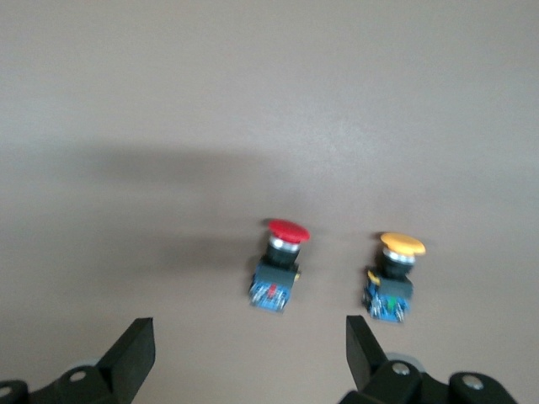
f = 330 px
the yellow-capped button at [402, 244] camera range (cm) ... 28.6
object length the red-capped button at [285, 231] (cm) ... 3.7
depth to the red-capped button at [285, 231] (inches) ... 11.1
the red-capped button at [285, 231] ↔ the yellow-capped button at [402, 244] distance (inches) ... 4.1
